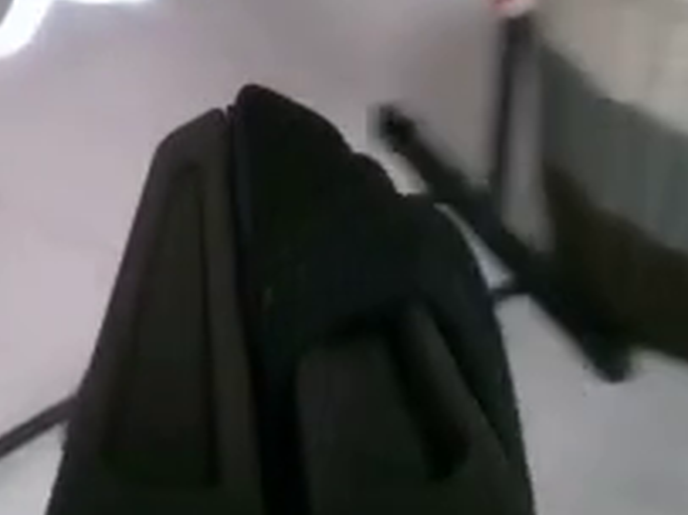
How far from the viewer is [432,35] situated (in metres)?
1.40

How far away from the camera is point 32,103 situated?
135.5 cm

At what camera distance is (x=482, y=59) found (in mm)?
1375

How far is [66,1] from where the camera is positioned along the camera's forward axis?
1457 mm

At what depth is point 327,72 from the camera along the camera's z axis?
137.2 centimetres

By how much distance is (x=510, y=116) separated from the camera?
3.397 feet

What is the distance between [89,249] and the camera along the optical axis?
1.23m
